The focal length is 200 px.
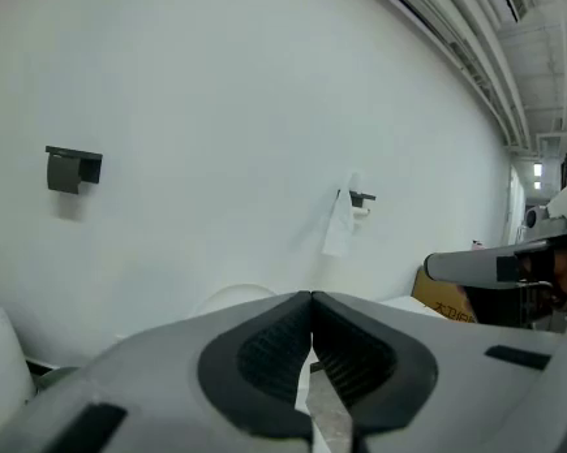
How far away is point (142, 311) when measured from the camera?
2.314 ft

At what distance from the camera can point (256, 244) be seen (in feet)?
2.684

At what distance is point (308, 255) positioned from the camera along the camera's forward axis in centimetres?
92.3

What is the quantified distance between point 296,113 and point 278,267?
0.677 metres

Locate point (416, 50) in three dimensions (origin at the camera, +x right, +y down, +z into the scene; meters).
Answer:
(0.989, -1.330, 0.918)

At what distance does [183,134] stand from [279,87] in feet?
1.406

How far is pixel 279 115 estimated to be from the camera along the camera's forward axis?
72.5cm

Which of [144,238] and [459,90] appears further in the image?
[459,90]

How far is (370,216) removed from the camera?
101.8 cm

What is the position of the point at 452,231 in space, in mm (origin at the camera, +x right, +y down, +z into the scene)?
(1575, 97, 1462)

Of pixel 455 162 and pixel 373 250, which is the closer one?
pixel 373 250

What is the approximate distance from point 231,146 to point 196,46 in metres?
0.430

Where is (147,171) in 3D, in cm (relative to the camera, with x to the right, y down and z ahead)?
(-48.0, -17.7, 61.4)

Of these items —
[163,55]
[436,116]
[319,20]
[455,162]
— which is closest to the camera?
[163,55]

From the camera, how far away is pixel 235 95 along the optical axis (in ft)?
2.122

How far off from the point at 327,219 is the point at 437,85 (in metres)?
1.537

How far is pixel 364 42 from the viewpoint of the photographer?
0.764m

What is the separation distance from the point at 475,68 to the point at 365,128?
1954 mm

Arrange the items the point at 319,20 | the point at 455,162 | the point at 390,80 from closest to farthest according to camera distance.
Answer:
the point at 319,20 < the point at 390,80 < the point at 455,162

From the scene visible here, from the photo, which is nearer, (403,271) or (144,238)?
(144,238)

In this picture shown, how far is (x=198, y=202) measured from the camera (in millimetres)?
703

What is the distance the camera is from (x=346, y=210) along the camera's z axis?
835 mm

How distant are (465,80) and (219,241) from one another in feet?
8.938
